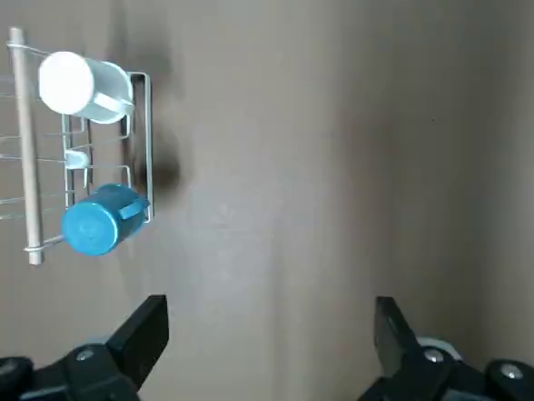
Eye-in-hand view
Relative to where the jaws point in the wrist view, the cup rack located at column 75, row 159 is 2.1 inches up.
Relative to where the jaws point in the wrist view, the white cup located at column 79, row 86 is 5.1 inches up.
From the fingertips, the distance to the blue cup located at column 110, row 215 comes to 12.0 inches.
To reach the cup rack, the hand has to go left.
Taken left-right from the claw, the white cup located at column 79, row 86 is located 8.7 inches to the left.
